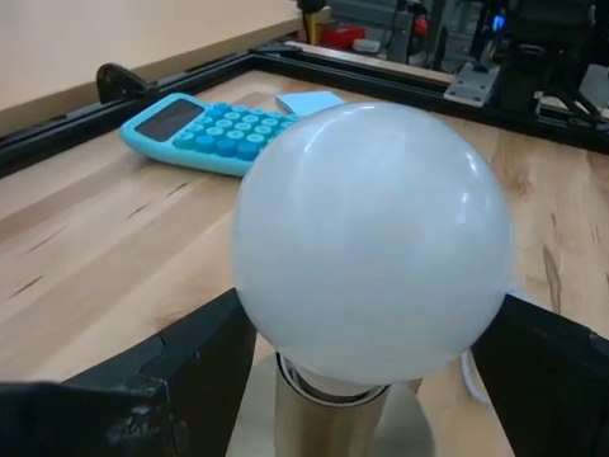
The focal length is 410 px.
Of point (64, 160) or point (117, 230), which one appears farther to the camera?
point (64, 160)

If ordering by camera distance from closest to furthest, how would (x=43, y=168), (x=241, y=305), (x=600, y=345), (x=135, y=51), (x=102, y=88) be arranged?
(x=600, y=345)
(x=241, y=305)
(x=43, y=168)
(x=102, y=88)
(x=135, y=51)

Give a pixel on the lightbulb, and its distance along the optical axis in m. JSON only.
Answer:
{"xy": [373, 241], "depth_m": 0.071}

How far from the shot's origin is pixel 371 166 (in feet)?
0.241

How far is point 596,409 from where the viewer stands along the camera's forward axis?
59mm

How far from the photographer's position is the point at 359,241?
7.1 cm

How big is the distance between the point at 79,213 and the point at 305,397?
0.882ft

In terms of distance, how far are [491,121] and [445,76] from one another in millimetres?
152

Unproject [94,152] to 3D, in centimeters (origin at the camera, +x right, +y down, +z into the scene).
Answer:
(-19.5, -7.0, 39.3)

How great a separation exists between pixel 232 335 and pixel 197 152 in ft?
0.992

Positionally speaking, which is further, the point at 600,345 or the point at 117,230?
the point at 117,230

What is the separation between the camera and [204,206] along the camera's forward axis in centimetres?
33.1

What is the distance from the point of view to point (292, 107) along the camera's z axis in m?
0.494

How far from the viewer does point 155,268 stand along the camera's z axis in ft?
0.893

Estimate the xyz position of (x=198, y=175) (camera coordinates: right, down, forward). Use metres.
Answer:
(-0.093, -0.046, 0.368)

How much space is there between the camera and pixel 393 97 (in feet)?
1.808

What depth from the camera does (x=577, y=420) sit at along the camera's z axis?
0.063m

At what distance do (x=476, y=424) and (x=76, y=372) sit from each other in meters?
0.199
